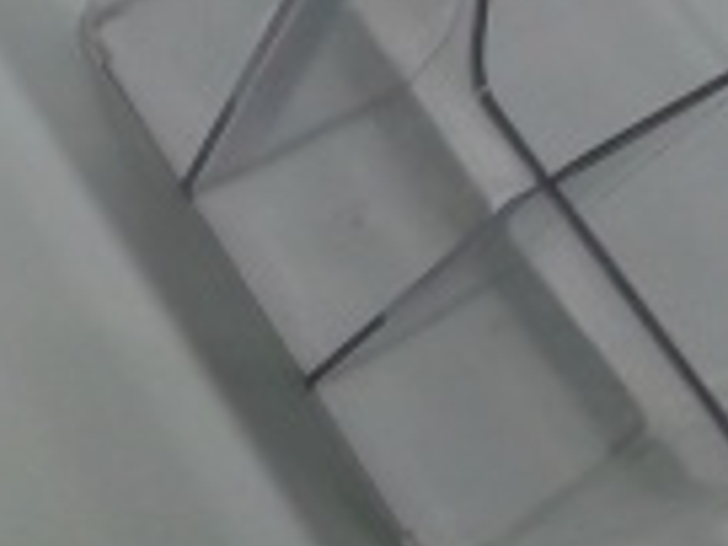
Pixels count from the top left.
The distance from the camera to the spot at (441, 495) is 7.6 inches.
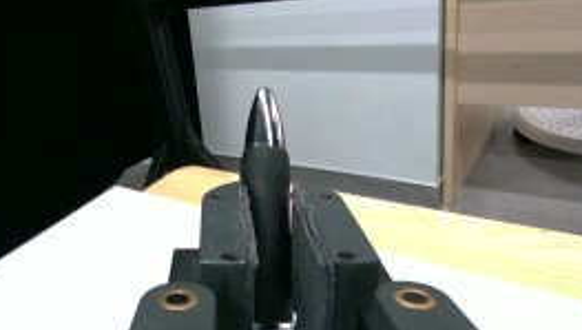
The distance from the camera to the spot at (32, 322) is 12.3 inches.
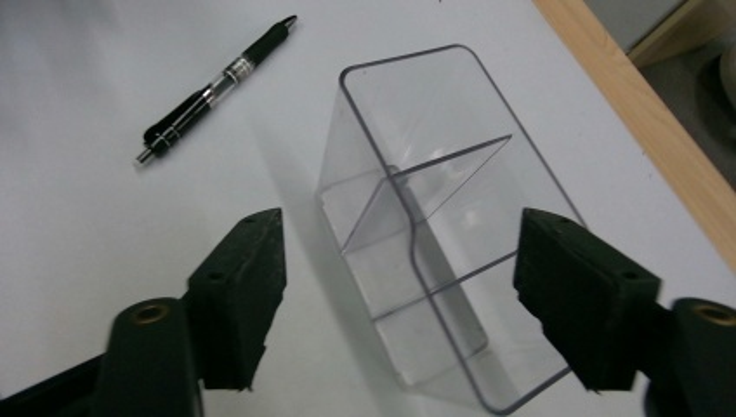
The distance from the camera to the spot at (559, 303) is 3.2 inches.
